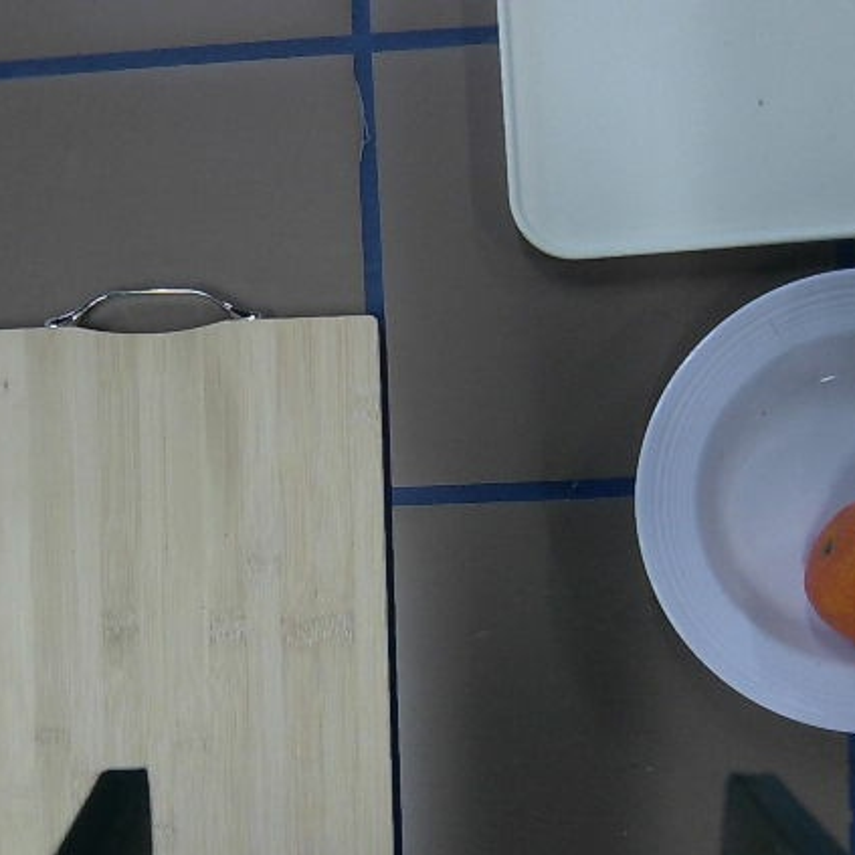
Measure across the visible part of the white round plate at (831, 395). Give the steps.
Actual size ≈ 22.0 cm
Edges: (808, 277), (808, 724)
Size in pixels = 724 - 277 = 447 px
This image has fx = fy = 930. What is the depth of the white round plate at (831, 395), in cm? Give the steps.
Depth = focal length · actual size / size in pixels = 930 · 22.0 / 447 = 45.8 cm
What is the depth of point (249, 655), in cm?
50.2
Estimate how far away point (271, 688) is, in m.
0.501
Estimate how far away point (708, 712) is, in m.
0.491
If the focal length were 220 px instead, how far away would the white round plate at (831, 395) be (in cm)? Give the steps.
Depth = focal length · actual size / size in pixels = 220 · 22.0 / 447 = 10.8 cm
